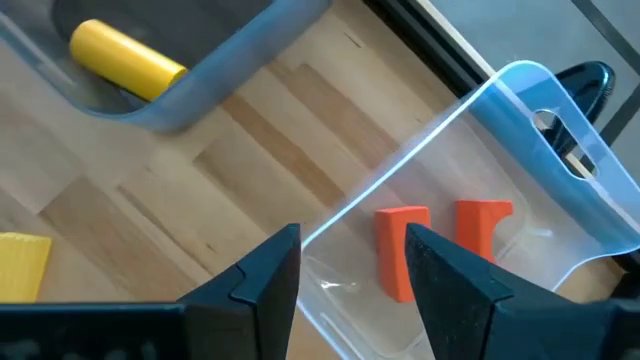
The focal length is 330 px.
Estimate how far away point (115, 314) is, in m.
0.035
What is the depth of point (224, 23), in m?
0.243
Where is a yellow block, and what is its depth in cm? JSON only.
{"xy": [121, 59], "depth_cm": 20.4}
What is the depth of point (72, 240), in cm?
21.3
